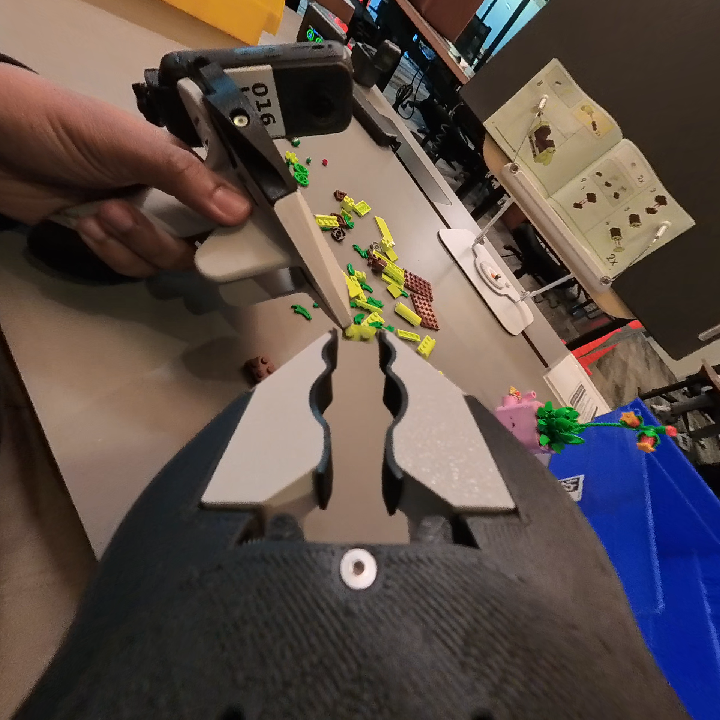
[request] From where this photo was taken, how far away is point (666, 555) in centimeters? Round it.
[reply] ~39 cm
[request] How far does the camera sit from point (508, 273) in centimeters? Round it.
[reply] ~66 cm
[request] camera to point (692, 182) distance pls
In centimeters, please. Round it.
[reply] ~36 cm
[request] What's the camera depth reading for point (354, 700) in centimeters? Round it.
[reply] ~4 cm
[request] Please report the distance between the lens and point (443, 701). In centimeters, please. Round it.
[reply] ~4 cm
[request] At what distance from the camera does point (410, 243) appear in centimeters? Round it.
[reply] ~45 cm
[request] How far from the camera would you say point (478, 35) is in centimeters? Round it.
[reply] ~262 cm
